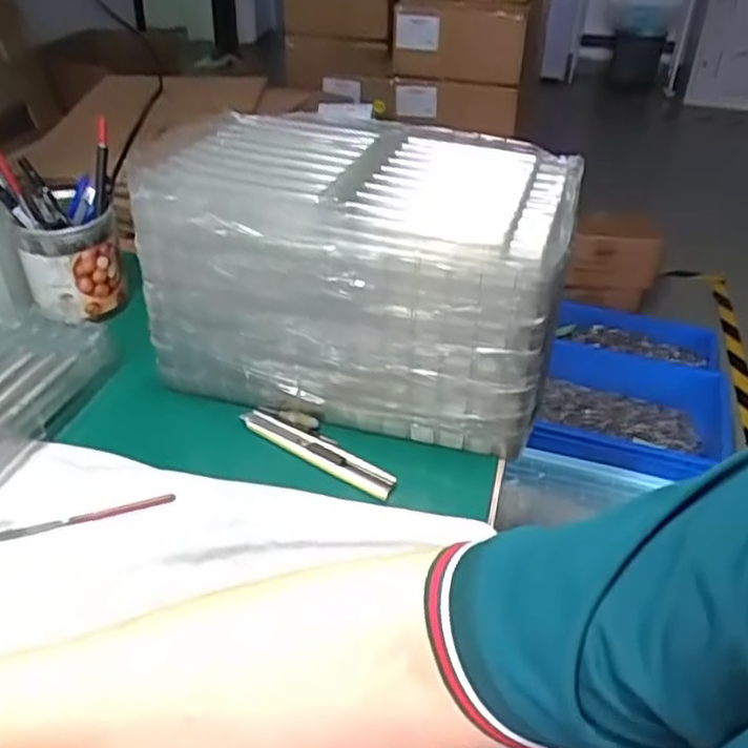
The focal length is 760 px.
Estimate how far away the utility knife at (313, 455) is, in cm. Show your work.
Edges: (246, 412), (391, 491)
Actual size across the line of sight ≈ 11.6 cm
Size in pixels = √((391 − 246)² + (491 − 412)²) = 165 px
Depth = focal length × actual size / size in pixels = 760 × 11.6 / 165 = 53.4 cm
